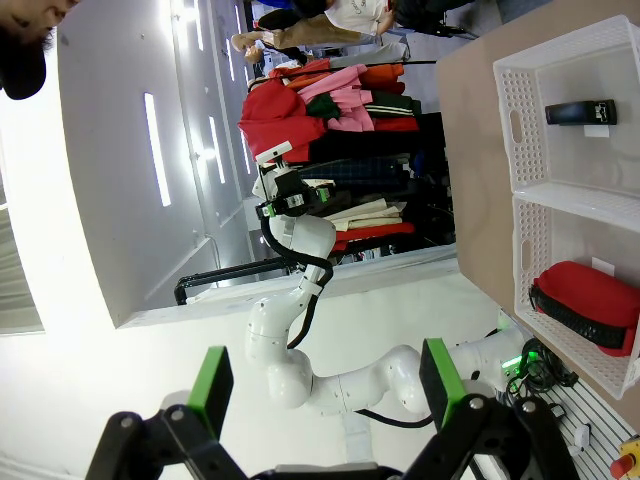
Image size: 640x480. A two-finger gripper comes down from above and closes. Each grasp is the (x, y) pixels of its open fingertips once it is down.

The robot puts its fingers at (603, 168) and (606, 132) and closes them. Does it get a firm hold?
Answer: No

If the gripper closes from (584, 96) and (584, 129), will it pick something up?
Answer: Yes

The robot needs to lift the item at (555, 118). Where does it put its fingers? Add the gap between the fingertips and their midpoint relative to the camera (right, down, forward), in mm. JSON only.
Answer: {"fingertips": [[581, 94], [586, 132]], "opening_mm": 52, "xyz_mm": [355, -179, 372]}

